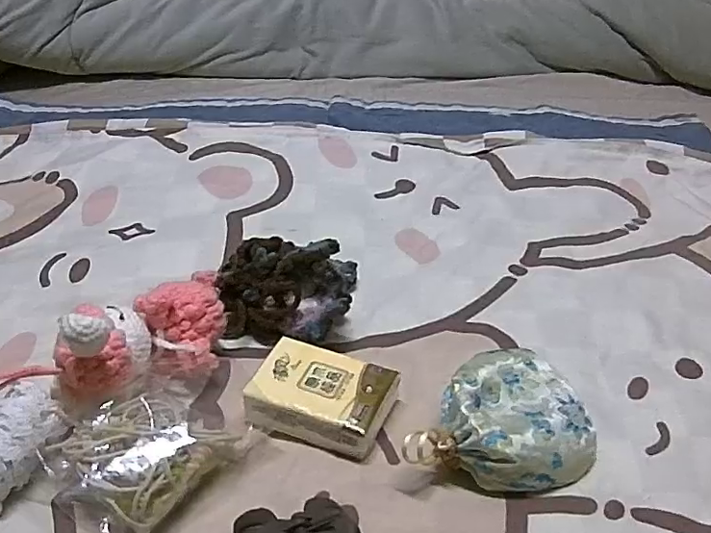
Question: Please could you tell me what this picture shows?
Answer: Several small items, including crocheted pieces, a yellow packet, a clear plastic bag and a tied pouch, are lying on a sheet printed with cartoon faces.

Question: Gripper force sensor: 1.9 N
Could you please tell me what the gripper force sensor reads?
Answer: The gripper force sensor reads 1.9 N.

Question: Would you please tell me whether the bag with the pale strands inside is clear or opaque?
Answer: It is clear.

Question: How wide does the yellow packet at (322, 410) measure, in metres? Answer in JSON.
Answer: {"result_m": 0.055}

Question: What would a ruler say the yellow packet at (322, 410) is, lengthwise, in metres? Answer in JSON.
Answer: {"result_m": 0.077}

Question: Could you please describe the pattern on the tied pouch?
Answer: The pouch has a blue floral pattern on a pale background.

